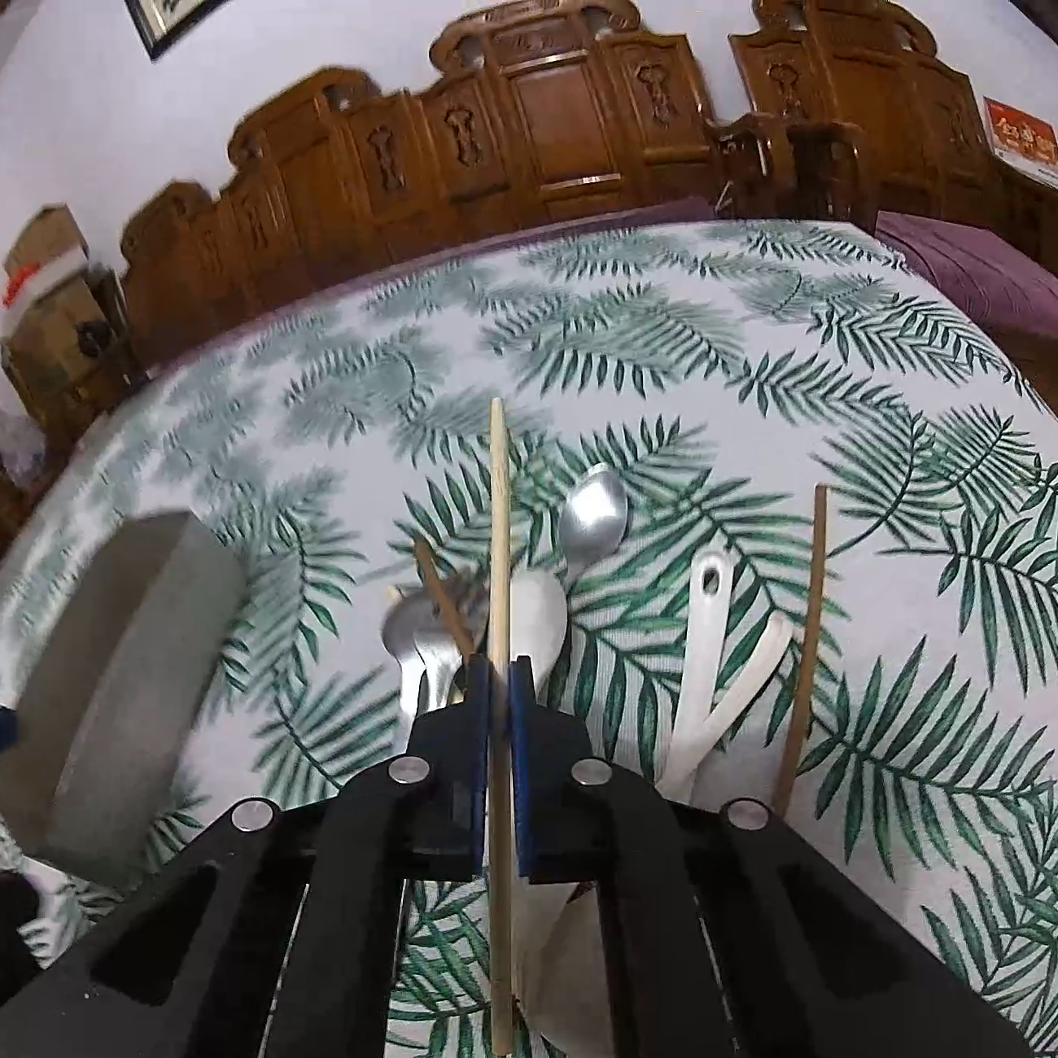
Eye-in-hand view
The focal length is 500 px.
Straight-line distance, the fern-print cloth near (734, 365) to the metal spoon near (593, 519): 156 mm.
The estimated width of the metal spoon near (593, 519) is 27 mm.
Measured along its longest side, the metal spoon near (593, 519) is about 51 mm.
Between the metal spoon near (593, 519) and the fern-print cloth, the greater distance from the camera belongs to the fern-print cloth.
